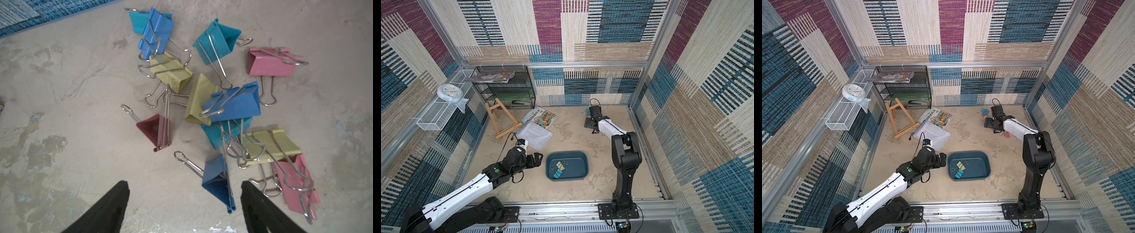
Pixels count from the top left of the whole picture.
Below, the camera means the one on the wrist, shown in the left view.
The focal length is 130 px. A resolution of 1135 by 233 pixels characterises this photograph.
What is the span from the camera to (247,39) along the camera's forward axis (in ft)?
0.61

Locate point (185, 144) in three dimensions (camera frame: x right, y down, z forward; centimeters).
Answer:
(0.1, 3.7, 17.4)

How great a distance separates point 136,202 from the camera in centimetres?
16.9

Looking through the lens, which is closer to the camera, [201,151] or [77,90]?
[201,151]

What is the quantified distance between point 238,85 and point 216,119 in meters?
0.06

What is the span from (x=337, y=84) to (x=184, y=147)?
0.696 feet

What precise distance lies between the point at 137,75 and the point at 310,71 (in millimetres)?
237

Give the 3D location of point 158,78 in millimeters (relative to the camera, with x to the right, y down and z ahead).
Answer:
(-38, -49, 191)

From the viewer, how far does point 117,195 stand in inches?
3.22

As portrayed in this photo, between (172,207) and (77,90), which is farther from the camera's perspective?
(77,90)

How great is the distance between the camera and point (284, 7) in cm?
18.9

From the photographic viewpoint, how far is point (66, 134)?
190 millimetres

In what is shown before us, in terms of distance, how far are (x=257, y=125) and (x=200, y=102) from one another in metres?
0.08

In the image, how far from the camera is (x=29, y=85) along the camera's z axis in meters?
0.21

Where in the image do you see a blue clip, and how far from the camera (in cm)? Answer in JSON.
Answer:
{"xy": [216, 177], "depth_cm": 11.8}

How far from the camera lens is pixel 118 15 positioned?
0.21m

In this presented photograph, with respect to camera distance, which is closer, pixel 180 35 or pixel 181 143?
pixel 181 143

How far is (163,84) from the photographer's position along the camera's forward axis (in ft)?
0.62
